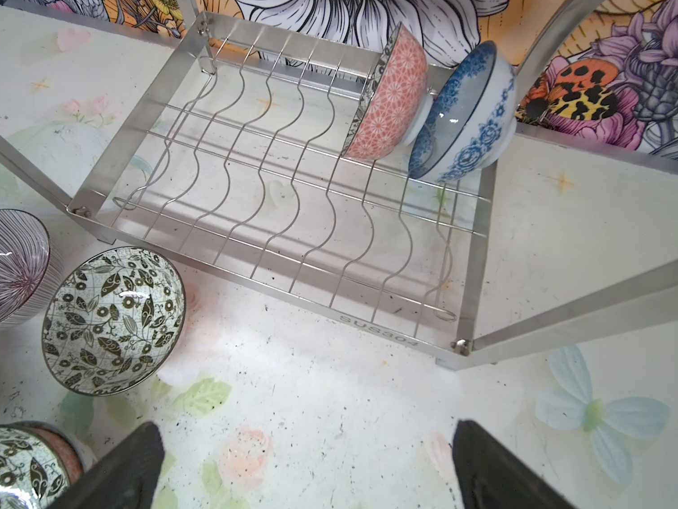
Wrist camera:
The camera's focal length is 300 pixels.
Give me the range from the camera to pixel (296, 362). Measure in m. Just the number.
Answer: 0.284
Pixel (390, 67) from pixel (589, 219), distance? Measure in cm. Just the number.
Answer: 28.8
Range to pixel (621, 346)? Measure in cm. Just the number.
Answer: 31.9
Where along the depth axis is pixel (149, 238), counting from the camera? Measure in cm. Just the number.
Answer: 31.9
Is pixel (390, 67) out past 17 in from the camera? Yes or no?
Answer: no
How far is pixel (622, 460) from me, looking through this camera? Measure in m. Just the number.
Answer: 0.280
